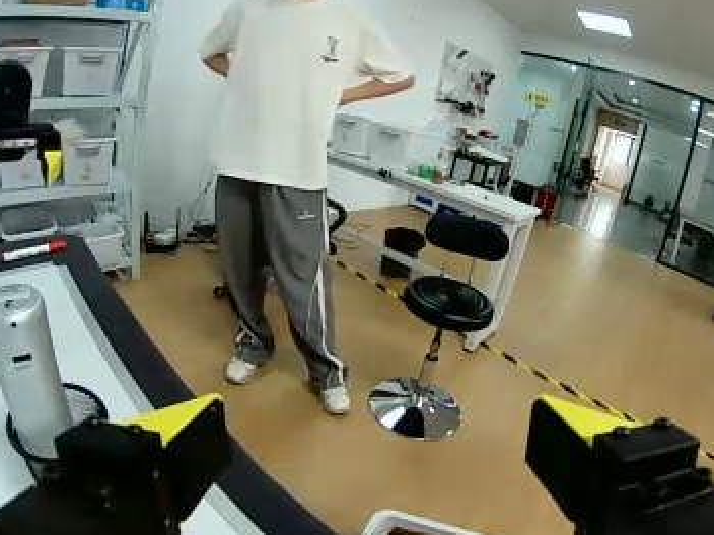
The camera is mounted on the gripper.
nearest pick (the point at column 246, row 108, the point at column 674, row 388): point at column 246, row 108
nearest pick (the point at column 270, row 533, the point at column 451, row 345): point at column 270, row 533
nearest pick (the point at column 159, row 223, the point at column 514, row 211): point at column 514, row 211
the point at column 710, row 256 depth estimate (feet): 14.2
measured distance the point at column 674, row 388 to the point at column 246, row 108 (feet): 8.8
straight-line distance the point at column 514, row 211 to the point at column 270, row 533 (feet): 6.0
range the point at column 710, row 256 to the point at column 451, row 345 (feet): 15.8
